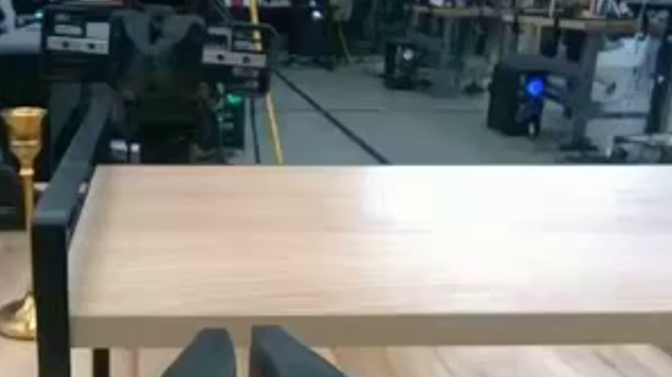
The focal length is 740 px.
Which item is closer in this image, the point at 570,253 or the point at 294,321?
the point at 294,321

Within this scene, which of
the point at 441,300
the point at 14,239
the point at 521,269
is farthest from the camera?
the point at 14,239

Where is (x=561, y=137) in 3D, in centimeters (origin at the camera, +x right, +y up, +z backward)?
(92.6, 21.0, -342.4)

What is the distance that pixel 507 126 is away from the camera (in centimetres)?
352.4

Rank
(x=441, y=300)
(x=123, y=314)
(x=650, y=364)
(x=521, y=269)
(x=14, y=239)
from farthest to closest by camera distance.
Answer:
(x=14, y=239), (x=650, y=364), (x=521, y=269), (x=441, y=300), (x=123, y=314)

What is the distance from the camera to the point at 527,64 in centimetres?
346.3

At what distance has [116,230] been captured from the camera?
29.8cm

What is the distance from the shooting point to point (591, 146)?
3329 millimetres

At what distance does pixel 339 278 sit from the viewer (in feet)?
0.88

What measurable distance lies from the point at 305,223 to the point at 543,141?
3.12 meters

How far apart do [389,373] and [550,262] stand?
226 mm

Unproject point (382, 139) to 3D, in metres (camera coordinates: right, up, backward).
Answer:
(0.164, 0.189, -3.039)

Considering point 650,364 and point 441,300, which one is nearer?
point 441,300

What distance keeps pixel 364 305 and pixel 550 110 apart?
342.5 centimetres

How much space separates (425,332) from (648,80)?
11.444ft

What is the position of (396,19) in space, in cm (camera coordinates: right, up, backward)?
(27.5, 84.7, -391.7)

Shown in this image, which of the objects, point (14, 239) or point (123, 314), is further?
point (14, 239)

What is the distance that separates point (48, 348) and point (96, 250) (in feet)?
0.21

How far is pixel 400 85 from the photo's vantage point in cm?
398.9

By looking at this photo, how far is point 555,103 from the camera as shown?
3525 mm

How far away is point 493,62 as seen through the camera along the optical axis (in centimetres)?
397.0

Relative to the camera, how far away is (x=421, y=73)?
3.97 m

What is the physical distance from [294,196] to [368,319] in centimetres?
13.2
